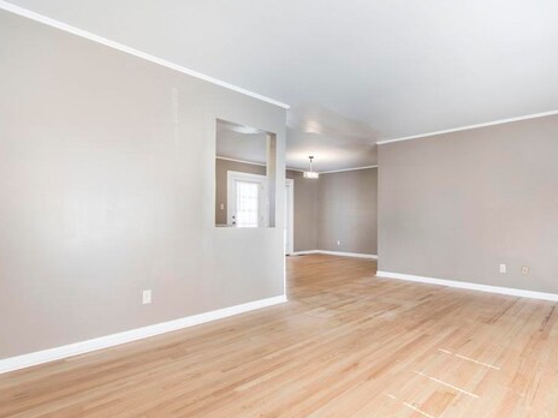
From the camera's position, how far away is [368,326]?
3.03 metres

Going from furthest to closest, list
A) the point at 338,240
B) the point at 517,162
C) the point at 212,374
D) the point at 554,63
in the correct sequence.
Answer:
the point at 338,240 → the point at 517,162 → the point at 554,63 → the point at 212,374

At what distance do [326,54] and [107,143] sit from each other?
2.01 m

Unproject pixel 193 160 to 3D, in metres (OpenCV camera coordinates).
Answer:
(-0.83, -0.49, 3.35)

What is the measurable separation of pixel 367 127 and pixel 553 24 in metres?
2.81

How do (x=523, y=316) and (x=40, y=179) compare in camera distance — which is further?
(x=523, y=316)

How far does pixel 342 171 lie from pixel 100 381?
7.82 metres

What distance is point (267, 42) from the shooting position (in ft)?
8.85

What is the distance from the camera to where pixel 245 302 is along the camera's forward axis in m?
3.71

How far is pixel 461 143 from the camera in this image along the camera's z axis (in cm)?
471

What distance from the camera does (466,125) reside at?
14.9ft

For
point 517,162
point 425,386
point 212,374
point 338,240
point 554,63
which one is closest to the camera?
point 425,386

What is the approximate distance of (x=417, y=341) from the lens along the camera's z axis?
2594 millimetres

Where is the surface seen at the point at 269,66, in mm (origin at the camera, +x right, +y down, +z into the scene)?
(-60, -1360, 3102)

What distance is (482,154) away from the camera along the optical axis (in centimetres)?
446

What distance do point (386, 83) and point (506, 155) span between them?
2.42m

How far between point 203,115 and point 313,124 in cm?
194

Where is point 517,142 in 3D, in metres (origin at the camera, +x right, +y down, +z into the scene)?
(3.40, -0.95, 4.12)

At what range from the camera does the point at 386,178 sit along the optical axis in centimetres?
571

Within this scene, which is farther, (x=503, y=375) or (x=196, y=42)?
(x=196, y=42)

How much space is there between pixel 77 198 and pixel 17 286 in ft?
2.36

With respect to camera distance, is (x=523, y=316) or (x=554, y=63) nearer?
(x=554, y=63)

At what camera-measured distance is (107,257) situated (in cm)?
283
